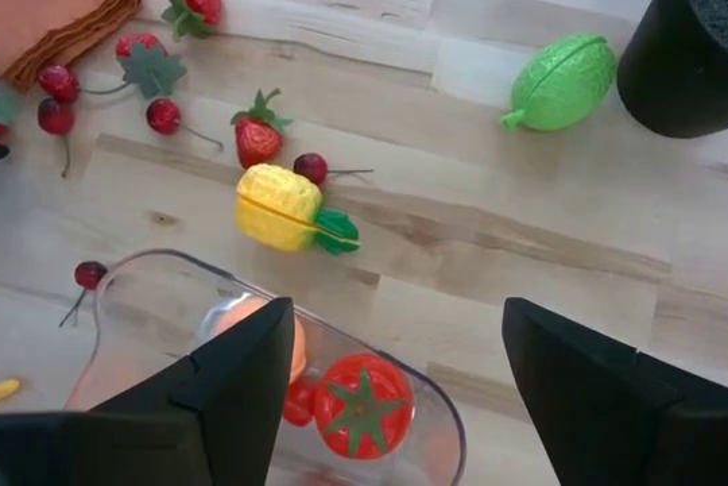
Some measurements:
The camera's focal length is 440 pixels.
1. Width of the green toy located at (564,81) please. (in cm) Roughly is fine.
7 centimeters
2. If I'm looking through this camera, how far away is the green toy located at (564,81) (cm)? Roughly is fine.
25 centimeters
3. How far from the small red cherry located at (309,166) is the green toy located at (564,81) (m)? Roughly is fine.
0.16 meters
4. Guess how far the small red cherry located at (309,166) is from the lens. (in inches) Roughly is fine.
11 inches
